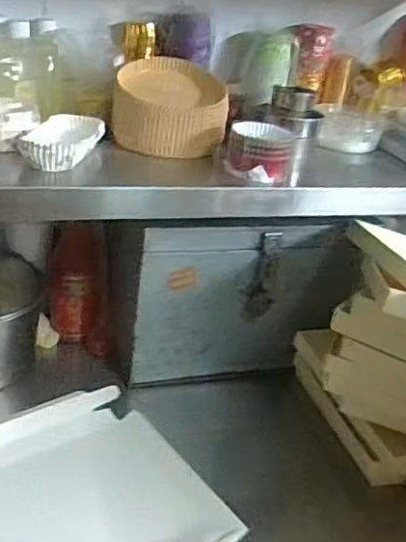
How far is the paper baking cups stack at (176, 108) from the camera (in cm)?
79.1
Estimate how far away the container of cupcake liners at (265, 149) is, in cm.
73.3
